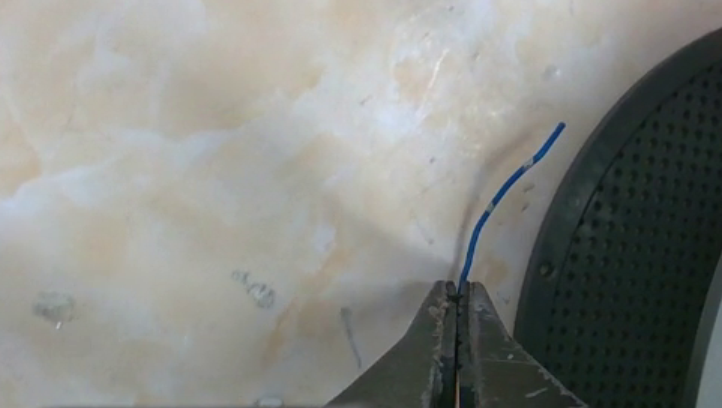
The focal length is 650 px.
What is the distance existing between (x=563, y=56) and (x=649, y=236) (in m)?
0.05

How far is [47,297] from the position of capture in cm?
13.8

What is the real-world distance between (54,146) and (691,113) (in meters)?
0.15

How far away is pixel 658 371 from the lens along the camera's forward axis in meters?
0.16

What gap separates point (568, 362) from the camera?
15.6 centimetres

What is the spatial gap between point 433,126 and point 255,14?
0.04 metres

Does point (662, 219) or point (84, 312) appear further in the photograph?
point (662, 219)

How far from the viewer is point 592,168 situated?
0.15 metres

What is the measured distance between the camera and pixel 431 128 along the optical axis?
15.1cm

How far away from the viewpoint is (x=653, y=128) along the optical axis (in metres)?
0.16

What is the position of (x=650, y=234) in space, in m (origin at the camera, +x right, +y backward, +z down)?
(0.075, -0.159, 0.008)

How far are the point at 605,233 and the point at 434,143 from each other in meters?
0.05

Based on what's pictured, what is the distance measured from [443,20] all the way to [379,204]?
0.04 m

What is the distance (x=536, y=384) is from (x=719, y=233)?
108 mm

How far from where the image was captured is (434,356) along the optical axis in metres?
0.10

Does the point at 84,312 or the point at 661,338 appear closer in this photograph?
the point at 84,312

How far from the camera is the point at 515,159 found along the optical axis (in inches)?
6.09

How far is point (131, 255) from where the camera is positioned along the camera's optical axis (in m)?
0.14

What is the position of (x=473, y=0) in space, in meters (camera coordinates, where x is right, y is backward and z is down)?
(0.027, -0.151, -0.048)

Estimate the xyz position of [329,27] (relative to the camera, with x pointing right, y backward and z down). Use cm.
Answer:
(-0.6, -14.6, -3.9)
